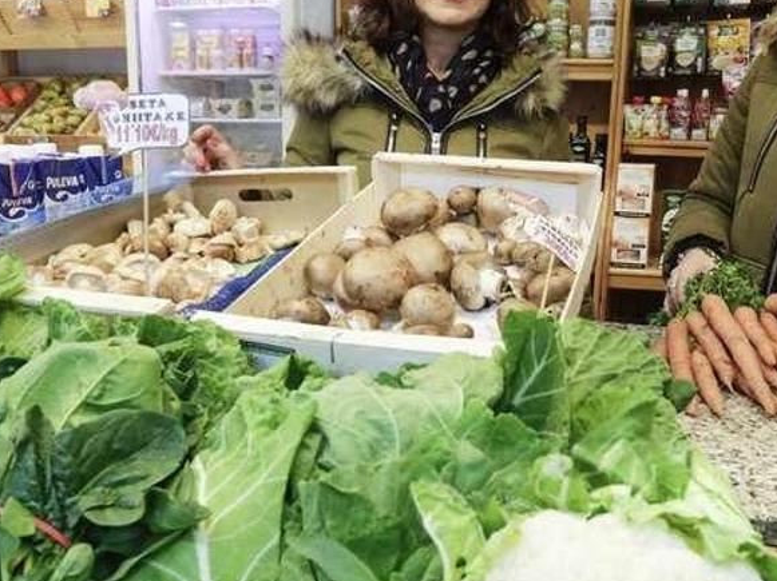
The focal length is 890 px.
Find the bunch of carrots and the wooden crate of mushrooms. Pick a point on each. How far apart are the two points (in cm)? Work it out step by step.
Bunch of carrots: at (754, 353), depth ≈ 85.4 cm
Wooden crate of mushrooms: at (428, 262), depth ≈ 102.3 cm
Offset in the image plane ≈ 32.9 cm
Depth offset = 102.3 - 85.4 = 16.9 cm
Straight-line distance = √(offset in the image plane² + depth offset²) = √(32.9² + 16.9²) = 37.0 cm
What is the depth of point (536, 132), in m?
1.485
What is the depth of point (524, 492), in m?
0.587
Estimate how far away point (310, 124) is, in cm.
155.2
